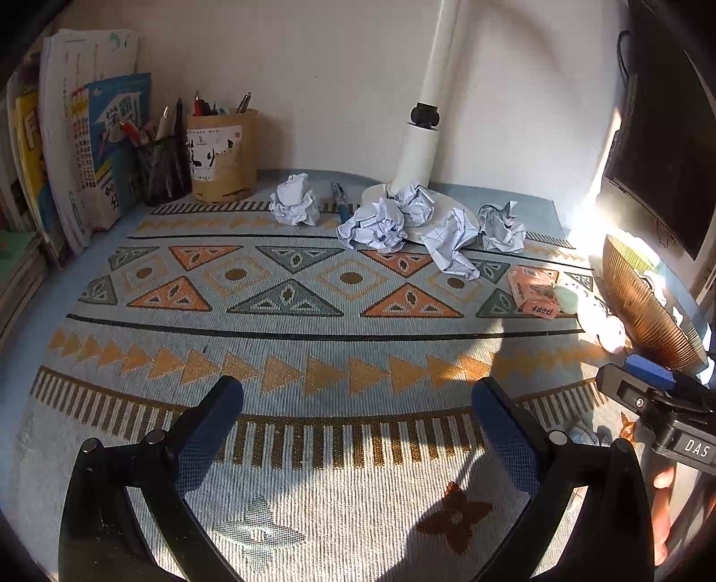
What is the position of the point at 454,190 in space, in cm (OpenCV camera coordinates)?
(16.6, -18.0, 41.0)

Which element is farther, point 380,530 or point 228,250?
point 228,250

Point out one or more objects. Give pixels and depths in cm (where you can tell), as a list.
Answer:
- dark monitor (662, 134)
- blue pen (340, 204): 32.1 cm
- pen holder (222, 155): 26.9 cm

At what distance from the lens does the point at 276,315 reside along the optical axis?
0.193 meters

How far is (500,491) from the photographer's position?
0.371 ft

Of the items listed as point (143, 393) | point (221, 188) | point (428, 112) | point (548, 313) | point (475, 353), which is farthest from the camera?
point (221, 188)

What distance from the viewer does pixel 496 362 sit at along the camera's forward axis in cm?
18.4

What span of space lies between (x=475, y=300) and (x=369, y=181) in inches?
10.26

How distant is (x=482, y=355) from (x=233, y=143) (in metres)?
0.340

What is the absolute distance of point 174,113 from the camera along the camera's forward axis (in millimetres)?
246

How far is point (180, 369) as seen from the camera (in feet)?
0.484

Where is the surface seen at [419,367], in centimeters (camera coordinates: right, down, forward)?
(4.3, 4.5, 17.6)

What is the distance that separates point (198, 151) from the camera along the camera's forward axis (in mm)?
260

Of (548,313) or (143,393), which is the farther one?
(548,313)

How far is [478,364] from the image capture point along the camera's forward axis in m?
0.182

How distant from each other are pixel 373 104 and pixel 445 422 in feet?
1.290

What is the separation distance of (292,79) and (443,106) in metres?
0.222

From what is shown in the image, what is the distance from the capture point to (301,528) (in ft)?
0.312
